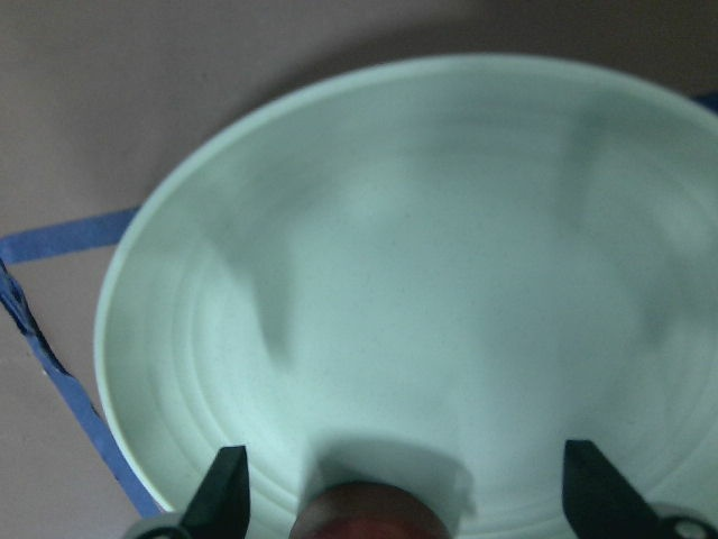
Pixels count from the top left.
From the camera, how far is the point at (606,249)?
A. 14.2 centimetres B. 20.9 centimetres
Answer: A.
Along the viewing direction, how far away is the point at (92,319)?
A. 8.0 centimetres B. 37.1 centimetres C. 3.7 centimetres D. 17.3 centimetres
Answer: D.
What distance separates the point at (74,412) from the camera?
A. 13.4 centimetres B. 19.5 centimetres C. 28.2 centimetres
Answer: B.
